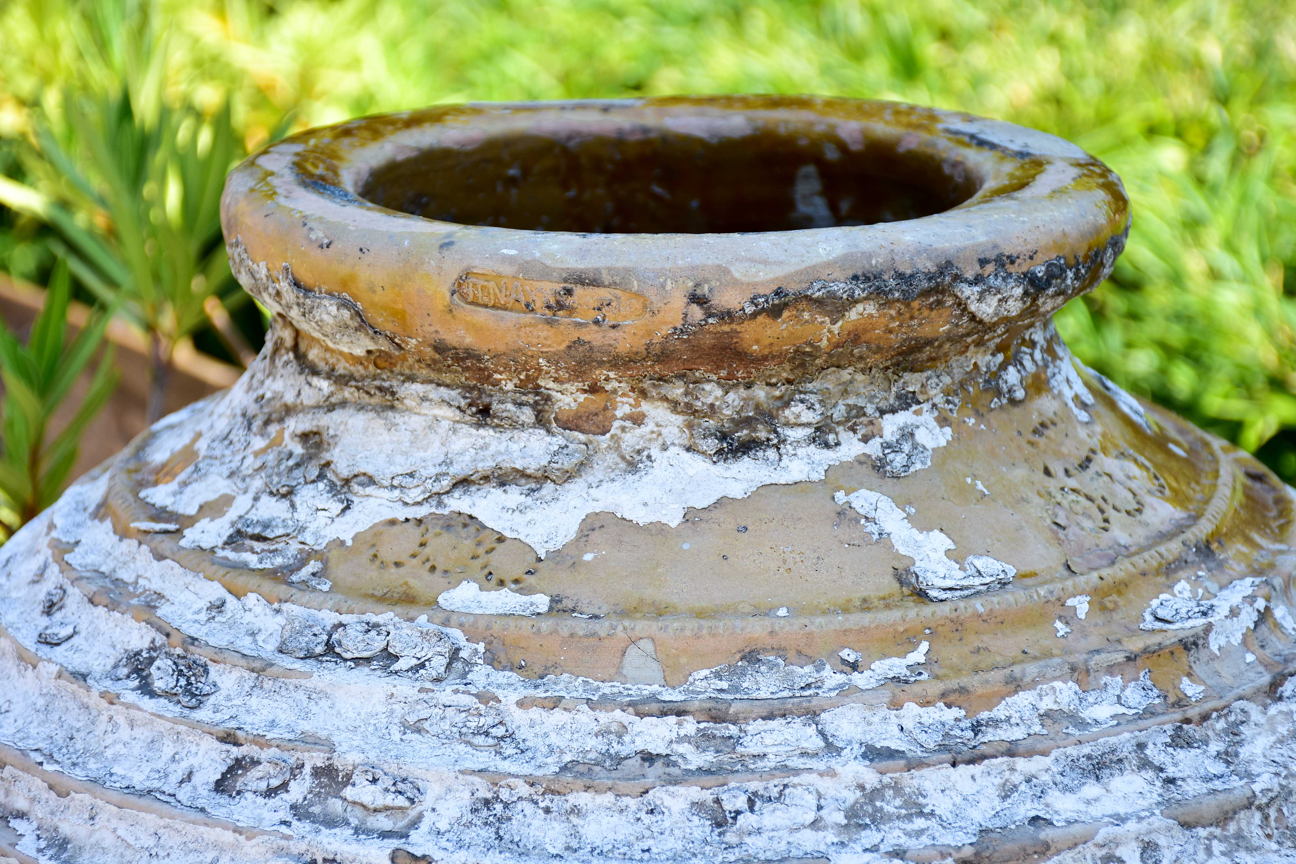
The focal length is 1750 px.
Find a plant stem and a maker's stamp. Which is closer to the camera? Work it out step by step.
Plant stem: at (158, 375), depth: about 123.6 cm
Maker's stamp: at (550, 298), depth: about 65.4 cm
Depths: 65.4 < 123.6
Closer to the camera: maker's stamp
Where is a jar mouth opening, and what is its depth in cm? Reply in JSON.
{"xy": [673, 176], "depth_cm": 94.5}
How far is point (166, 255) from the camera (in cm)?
119.4
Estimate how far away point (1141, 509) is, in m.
0.724
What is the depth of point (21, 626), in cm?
71.4
